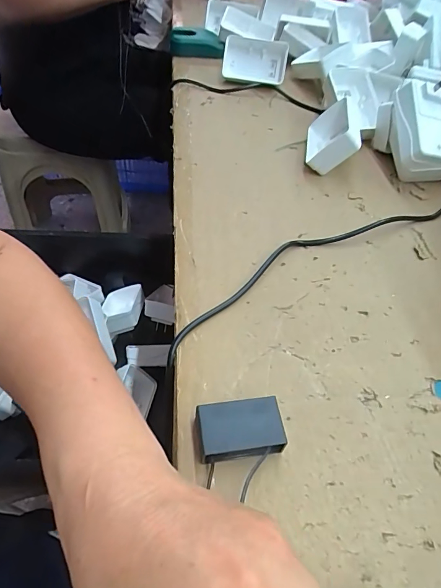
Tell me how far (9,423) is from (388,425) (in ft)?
1.480

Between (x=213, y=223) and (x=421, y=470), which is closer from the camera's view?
(x=421, y=470)

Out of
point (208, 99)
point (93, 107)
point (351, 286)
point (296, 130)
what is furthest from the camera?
point (93, 107)

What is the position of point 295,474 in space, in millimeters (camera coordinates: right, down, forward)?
(42, 103, 221)

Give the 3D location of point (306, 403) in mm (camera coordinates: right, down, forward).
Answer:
(56, 71, 252)

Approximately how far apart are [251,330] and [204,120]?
34.4cm

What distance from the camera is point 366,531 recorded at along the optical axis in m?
0.206

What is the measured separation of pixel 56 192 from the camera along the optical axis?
61.35 inches

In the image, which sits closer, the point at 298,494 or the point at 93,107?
the point at 298,494

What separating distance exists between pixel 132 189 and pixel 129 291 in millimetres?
1207

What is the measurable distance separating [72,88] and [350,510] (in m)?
0.928

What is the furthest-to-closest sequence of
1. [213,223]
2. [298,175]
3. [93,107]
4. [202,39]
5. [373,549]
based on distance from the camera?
[93,107] → [202,39] → [298,175] → [213,223] → [373,549]

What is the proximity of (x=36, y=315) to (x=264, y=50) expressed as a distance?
52.4cm

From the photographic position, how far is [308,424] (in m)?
0.243

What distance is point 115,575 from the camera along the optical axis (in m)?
0.125

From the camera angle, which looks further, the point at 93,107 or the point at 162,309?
the point at 93,107

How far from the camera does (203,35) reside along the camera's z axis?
63.4cm

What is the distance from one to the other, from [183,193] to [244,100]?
0.243 metres

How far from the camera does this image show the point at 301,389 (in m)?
0.258

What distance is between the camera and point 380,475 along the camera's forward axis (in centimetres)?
22.5

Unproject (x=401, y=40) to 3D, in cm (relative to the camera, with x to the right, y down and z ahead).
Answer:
(24.3, -34.0, 52.1)

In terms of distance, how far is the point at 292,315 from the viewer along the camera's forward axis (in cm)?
29.8

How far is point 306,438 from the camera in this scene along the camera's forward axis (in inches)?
9.32
